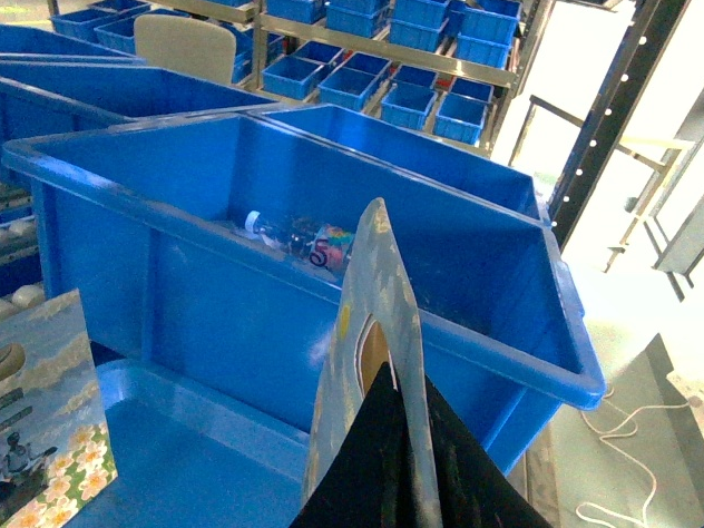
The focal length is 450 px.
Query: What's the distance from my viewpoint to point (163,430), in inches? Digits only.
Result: 14.5
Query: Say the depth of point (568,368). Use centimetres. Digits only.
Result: 30.5
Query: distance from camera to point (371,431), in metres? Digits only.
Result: 0.074
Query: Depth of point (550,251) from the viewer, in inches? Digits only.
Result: 19.7
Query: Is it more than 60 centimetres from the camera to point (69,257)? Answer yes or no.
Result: no
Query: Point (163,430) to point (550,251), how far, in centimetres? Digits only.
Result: 43.2
